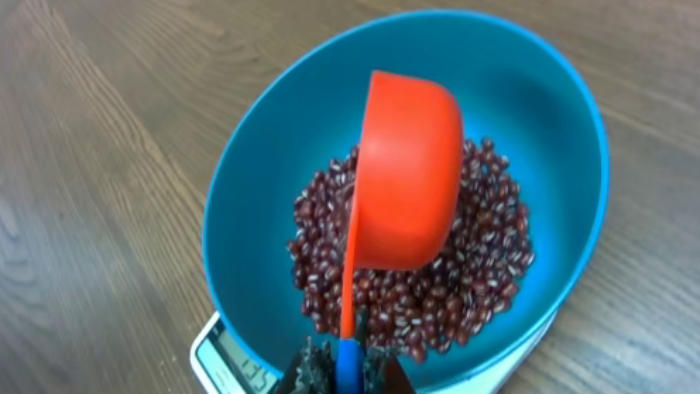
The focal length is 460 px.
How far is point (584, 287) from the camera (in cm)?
23.2
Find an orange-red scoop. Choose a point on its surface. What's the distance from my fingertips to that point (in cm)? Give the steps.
Where the fingertips would meet: at (359, 372), depth ≈ 9.5 cm
Orange-red scoop: at (412, 133), depth ≈ 13.9 cm
Forward = object depth − fingertip depth = 13.9 − 9.5 = 4.4 cm
Right of the fingertips ≈ 1.6 cm
Down from the fingertips ≈ -5.6 cm
Total distance = √(forward² + right² + down²) = √(4.4² + 1.6² + (-5.6)²) = 7.3 cm
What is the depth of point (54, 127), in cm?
51.0
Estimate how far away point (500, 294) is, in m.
0.200
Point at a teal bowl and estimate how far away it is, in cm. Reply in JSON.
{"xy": [520, 91], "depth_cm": 20.3}
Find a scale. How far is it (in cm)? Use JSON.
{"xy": [240, 384], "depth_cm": 26.5}
